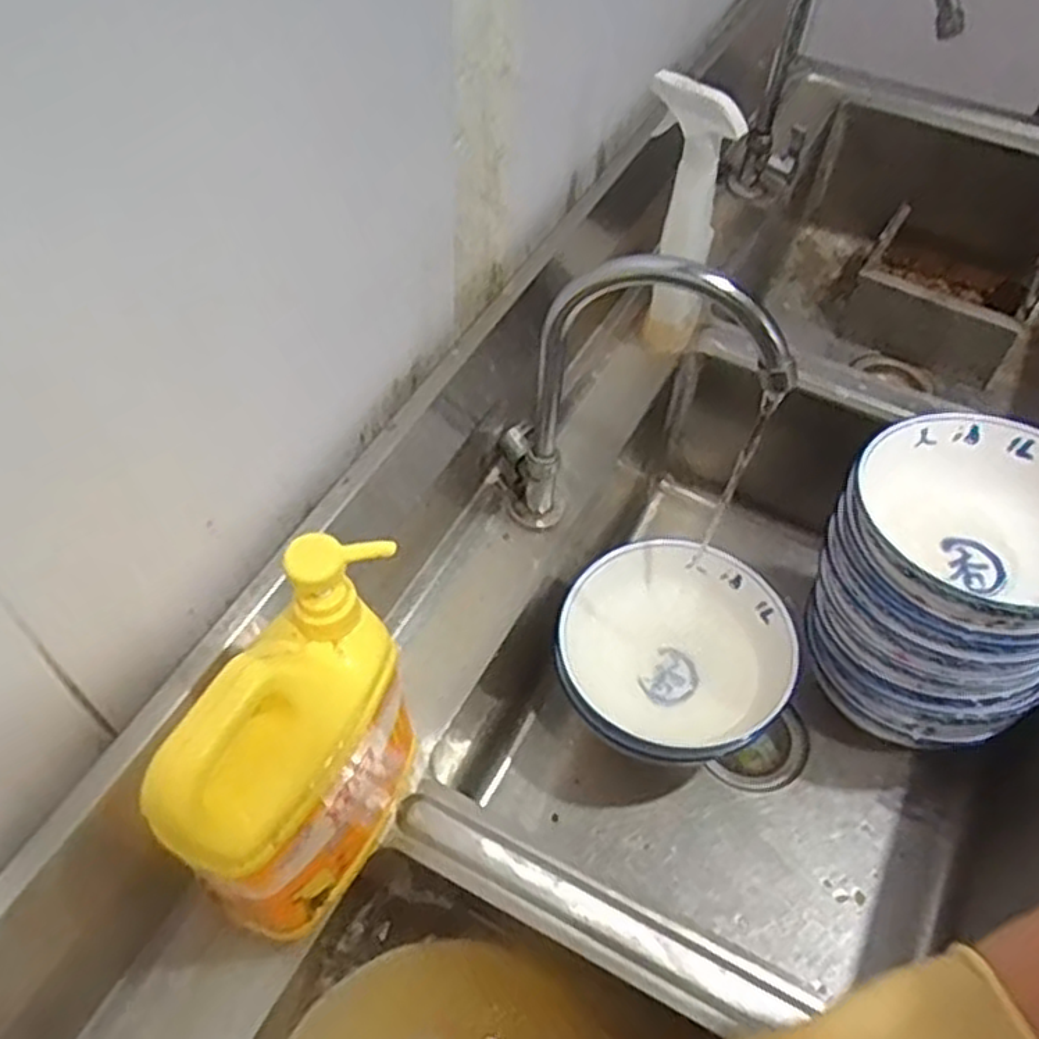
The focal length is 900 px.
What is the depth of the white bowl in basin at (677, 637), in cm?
78.7
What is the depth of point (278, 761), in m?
0.440
